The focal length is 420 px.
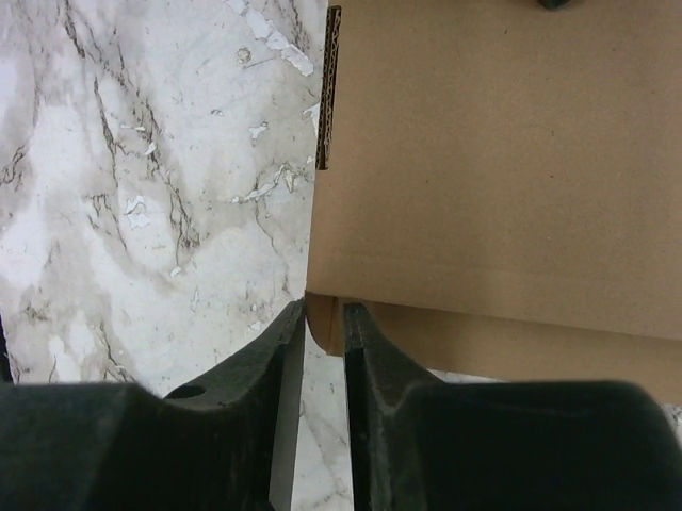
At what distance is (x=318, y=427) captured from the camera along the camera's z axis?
189 mm

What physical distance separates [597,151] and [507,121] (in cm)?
2.6

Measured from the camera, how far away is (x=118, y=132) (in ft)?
0.61

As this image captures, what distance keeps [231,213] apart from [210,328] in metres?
0.05

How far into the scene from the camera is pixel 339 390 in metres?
0.18

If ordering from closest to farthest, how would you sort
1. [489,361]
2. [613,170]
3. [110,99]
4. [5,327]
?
1. [613,170]
2. [489,361]
3. [110,99]
4. [5,327]

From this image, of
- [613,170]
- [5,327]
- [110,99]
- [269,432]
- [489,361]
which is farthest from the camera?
[5,327]

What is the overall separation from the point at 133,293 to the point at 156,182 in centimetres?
5.4

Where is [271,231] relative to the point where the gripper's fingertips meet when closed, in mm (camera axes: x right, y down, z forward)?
(-24, -29, 29)

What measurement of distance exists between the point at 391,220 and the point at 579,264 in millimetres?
56

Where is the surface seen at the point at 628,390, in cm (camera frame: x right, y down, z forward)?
(2.4, 1.1, 3.4)

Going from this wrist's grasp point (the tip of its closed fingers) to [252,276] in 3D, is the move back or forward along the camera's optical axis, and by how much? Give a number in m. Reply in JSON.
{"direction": "forward", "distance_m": 0.034}

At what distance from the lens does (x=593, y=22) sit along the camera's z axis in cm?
11.4

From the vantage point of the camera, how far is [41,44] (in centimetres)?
18.6

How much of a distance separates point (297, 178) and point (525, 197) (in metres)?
0.09

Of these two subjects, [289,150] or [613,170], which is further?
[289,150]

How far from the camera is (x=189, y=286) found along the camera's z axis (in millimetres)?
190

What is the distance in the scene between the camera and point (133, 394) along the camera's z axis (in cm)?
3.3

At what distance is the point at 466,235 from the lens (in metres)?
0.13

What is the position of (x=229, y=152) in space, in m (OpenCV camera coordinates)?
(-0.048, -0.044, 0.176)

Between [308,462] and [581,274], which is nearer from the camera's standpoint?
[581,274]

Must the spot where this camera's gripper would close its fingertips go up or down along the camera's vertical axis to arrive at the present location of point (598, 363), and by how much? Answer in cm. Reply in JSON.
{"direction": "down", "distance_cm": 1.9}

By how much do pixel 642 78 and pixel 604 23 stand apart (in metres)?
0.02

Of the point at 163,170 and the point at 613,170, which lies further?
the point at 163,170

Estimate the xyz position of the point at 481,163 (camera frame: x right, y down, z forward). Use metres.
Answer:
(0.041, -0.028, 0.124)

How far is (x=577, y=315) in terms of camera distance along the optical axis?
0.400 ft

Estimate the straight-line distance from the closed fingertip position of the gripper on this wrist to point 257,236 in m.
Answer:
0.05
